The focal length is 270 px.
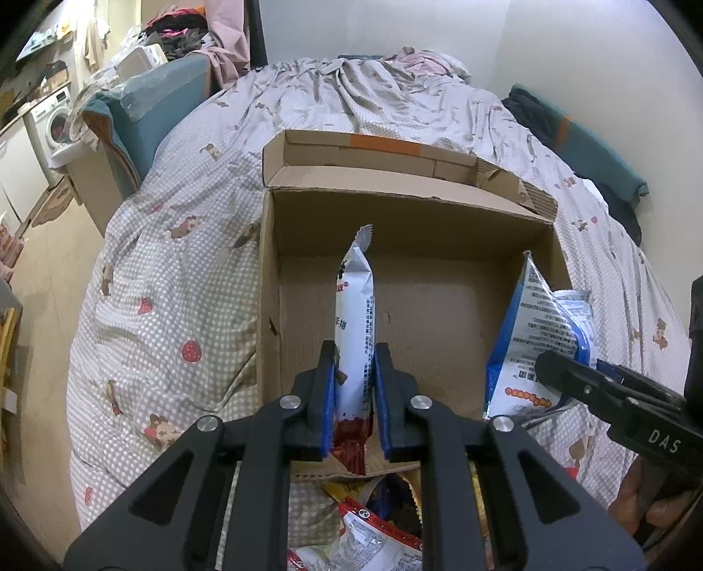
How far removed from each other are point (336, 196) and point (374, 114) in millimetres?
581

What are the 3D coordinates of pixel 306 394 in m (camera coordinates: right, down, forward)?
(-0.015, 0.037, 0.083)

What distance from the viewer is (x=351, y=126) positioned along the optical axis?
1.810 feet

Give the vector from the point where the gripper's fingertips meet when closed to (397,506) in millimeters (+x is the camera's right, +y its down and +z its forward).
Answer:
(30, 114, 2)

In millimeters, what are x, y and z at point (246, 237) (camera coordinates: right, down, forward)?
(-128, -52, 305)

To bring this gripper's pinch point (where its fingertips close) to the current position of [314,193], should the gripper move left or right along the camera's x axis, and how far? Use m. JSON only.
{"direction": "left", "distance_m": 0.026}

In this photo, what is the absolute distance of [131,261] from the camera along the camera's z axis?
27.2cm

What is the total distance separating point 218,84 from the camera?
57.4 centimetres

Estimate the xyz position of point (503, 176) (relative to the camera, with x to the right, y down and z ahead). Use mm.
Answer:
(203, -142, 307)

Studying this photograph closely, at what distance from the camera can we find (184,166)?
1.143 feet

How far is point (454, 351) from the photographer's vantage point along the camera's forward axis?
260 mm

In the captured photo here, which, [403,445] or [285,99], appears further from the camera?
[285,99]

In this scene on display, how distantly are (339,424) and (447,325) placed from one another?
20.2 centimetres

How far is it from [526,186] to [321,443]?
342 mm

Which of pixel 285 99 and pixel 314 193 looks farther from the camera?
pixel 285 99

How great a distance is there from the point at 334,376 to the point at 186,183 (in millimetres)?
398

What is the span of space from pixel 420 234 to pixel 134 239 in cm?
37.0

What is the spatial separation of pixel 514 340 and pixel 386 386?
97 mm

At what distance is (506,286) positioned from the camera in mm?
299

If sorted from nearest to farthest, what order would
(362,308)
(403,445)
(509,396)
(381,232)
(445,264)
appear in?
(403,445) < (362,308) < (509,396) < (381,232) < (445,264)

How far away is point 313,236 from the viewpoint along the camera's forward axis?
0.754 feet

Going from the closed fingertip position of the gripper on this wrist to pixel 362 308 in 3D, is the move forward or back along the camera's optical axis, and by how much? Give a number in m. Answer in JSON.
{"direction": "back", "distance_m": 0.027}

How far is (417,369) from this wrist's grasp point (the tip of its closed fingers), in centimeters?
13.8

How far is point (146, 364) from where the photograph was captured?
0.666 ft

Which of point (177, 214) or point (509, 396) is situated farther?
point (177, 214)

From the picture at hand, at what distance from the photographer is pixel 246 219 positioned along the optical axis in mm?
322

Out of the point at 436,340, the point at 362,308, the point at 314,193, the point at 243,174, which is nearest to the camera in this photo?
the point at 362,308
